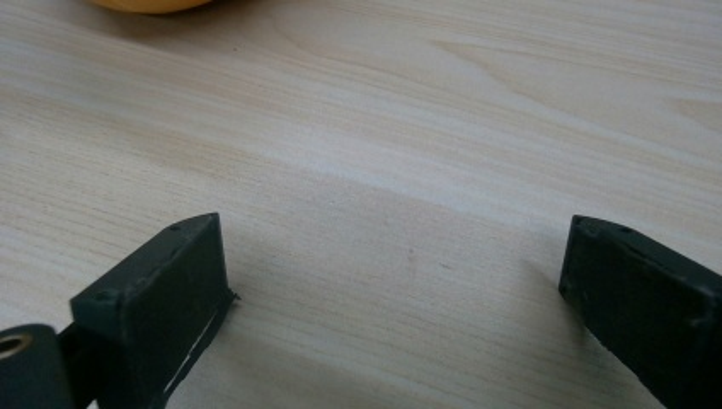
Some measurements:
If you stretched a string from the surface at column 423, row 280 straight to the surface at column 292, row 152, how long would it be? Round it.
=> Approx. 6 cm.
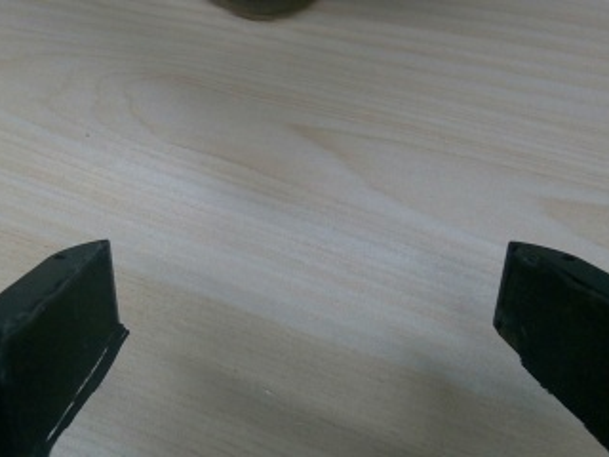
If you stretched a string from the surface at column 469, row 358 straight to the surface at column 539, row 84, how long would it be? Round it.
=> Approx. 11 cm.
